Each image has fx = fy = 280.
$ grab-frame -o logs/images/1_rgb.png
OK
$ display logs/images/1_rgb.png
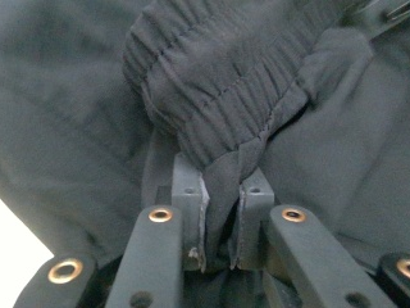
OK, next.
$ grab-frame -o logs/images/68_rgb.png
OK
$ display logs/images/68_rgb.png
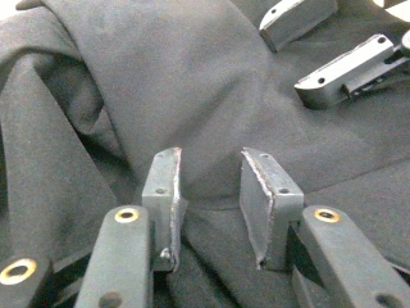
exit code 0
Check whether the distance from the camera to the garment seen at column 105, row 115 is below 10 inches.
Yes
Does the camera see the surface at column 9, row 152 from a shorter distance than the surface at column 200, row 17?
Yes
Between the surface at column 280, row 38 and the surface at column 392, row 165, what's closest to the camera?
The surface at column 392, row 165
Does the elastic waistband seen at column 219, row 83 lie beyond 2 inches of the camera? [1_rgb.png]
Yes
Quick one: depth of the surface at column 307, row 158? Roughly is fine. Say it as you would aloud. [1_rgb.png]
Five inches
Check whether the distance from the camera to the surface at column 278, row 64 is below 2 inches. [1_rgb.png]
No
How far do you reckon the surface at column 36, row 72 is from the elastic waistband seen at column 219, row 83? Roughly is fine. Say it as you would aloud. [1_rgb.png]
Five inches
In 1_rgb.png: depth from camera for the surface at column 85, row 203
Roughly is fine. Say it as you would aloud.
Five inches
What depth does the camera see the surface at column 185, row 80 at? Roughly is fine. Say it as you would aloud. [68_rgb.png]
Six inches
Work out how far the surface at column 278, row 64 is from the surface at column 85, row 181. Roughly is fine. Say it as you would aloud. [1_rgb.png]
Four inches
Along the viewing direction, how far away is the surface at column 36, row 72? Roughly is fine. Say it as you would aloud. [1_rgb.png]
Six inches
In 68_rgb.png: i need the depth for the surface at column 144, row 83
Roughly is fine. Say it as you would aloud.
Six inches
